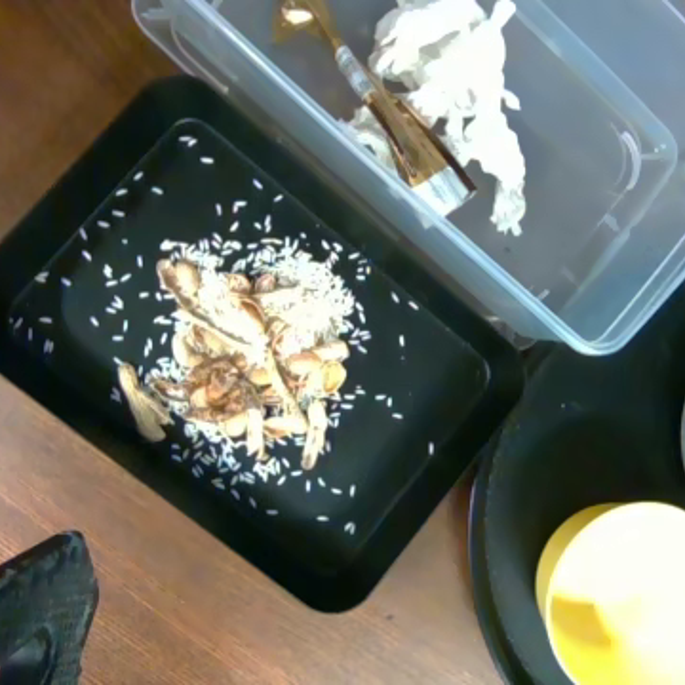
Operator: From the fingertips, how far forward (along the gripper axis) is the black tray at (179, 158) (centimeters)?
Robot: Something like 30.6 cm.
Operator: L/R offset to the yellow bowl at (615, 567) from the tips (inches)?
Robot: 5.6 in to the right, approximately.
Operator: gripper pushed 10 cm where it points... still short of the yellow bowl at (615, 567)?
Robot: yes
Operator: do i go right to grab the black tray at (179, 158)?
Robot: no
